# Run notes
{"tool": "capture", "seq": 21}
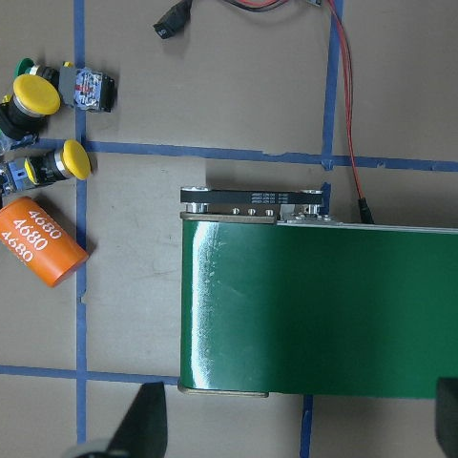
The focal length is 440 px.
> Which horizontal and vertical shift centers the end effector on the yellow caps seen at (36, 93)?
20.6 cm left and 14.8 cm up
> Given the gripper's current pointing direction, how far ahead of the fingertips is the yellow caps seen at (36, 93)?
approximately 23.0 cm
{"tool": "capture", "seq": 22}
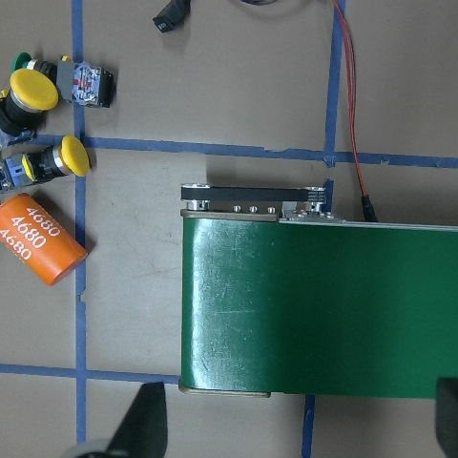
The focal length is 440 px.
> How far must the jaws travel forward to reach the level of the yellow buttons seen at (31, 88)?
approximately 22.3 cm
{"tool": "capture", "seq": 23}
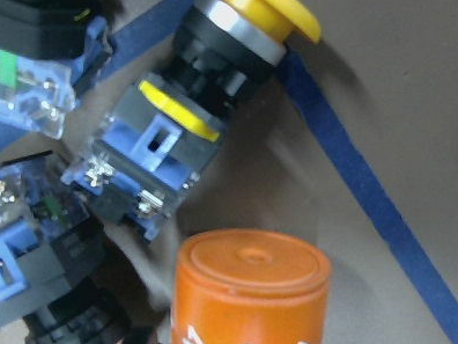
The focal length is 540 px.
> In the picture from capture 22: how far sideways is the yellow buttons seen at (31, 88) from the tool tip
20.6 cm left
